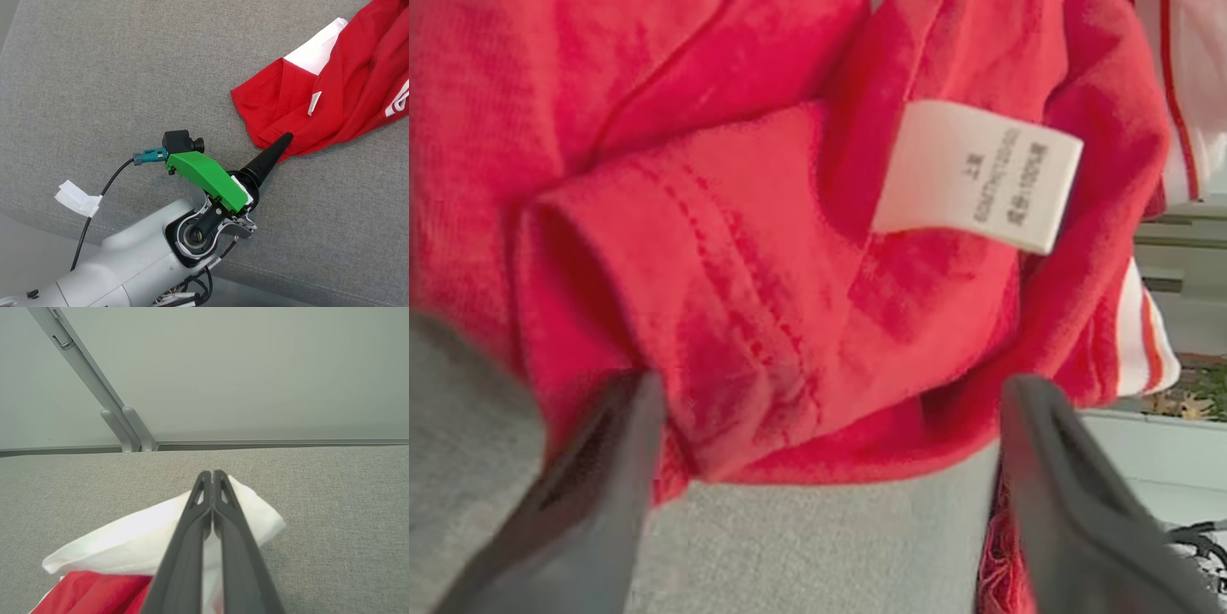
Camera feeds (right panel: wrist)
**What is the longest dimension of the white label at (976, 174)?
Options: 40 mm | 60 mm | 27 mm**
27 mm

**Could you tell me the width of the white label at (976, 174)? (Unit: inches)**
0.7 in

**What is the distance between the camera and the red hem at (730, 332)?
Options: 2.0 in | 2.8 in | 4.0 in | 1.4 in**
4.0 in

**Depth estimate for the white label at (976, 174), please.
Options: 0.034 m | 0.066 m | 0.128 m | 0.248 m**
0.128 m

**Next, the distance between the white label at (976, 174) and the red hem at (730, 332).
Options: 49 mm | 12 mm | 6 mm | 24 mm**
49 mm

